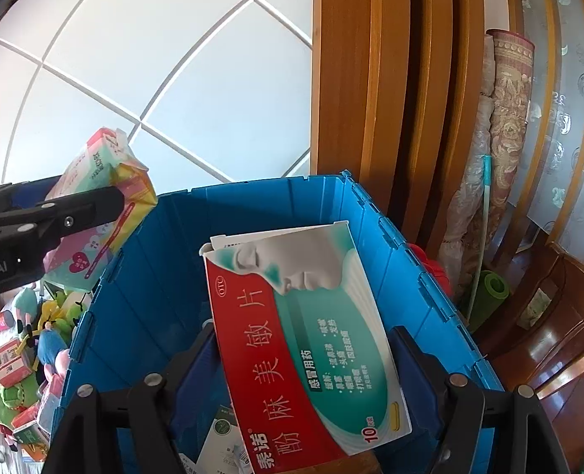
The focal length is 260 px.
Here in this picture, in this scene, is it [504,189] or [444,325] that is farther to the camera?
[504,189]

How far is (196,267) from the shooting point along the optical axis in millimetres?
572

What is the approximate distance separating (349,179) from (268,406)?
447 millimetres

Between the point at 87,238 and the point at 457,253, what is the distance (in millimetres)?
1109

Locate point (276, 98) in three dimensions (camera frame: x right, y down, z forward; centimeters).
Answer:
(-4.2, -36.2, 60.3)

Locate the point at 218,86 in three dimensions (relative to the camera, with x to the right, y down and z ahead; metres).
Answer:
(-0.184, -0.380, 0.547)

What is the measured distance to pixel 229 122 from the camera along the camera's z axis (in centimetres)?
61.0

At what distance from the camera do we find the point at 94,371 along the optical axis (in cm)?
18.6

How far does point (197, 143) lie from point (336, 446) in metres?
0.687

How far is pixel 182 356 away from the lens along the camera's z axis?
0.083m

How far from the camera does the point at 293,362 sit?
0.094 m

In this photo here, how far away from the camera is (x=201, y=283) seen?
1.958 feet

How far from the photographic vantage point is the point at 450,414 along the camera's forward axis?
5.3cm

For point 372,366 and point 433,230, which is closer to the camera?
point 372,366

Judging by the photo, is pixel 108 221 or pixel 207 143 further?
pixel 207 143

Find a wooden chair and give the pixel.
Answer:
[556,332]

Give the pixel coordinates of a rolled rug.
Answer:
(510,123)

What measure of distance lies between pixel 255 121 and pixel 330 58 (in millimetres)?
253

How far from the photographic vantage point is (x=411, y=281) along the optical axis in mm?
275

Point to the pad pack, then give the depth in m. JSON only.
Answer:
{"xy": [103, 173], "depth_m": 0.104}
